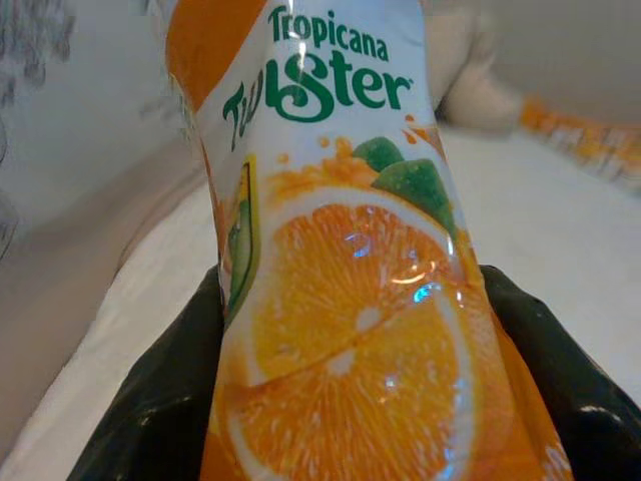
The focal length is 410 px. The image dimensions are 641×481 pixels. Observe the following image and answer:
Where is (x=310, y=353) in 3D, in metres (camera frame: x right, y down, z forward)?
(-0.002, 0.017, 0.060)

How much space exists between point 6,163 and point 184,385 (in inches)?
11.41

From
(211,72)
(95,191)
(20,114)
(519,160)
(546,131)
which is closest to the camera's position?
(211,72)

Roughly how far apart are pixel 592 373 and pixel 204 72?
97mm

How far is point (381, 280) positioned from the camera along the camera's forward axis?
0.212ft

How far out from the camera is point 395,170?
71 millimetres

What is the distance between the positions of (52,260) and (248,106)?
30.3cm

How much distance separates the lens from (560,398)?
2.47 inches

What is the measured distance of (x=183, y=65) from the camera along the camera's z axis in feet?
0.338

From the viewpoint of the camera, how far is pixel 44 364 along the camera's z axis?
25.9 cm

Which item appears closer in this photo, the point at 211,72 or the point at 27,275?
the point at 211,72

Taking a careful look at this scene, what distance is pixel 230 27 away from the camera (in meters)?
0.084

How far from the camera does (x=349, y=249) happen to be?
65mm

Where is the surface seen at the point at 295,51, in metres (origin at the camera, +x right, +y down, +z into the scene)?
(-0.005, -0.035, 0.075)

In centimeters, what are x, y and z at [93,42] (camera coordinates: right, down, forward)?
(-20.3, -17.4, 35.6)

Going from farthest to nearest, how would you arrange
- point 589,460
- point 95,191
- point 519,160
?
point 519,160
point 95,191
point 589,460

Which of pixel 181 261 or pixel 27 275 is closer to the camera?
pixel 27 275

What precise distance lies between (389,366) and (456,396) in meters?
0.011

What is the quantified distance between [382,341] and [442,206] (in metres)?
0.026

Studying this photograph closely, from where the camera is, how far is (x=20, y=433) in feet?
0.741

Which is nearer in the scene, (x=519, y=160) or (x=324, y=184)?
(x=324, y=184)

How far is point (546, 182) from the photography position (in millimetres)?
794

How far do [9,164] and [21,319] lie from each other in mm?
103
